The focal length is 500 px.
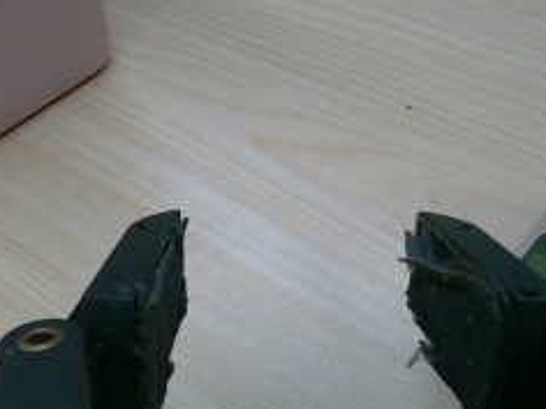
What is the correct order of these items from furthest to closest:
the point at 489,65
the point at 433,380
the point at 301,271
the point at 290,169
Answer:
the point at 489,65, the point at 290,169, the point at 301,271, the point at 433,380

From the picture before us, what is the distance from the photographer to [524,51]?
261 millimetres

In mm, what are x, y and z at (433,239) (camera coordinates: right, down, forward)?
(30, 6, 94)

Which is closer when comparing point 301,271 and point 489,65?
point 301,271

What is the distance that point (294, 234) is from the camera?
18.5cm

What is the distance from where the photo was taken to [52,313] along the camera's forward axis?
0.529 feet

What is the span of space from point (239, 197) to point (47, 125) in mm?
93

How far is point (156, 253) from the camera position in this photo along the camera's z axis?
0.082 m

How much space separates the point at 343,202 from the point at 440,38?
0.126 meters

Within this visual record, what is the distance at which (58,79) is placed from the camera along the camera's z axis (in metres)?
0.220

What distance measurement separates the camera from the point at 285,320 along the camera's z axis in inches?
6.44

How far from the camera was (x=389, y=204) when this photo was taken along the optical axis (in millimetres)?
195

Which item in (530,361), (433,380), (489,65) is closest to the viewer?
(530,361)

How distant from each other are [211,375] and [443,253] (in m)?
0.089

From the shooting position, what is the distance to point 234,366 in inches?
6.02

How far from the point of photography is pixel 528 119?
0.750 feet

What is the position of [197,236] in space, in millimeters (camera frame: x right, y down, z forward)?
(-28, 12, 183)

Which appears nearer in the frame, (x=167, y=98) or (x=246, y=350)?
(x=246, y=350)

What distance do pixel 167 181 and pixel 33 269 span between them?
59 mm

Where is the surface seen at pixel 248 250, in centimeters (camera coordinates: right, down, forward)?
(-0.9, 1.7, 18.0)

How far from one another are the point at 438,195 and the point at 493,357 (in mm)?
133

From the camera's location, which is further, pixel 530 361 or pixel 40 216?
pixel 40 216

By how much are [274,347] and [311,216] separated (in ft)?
0.178
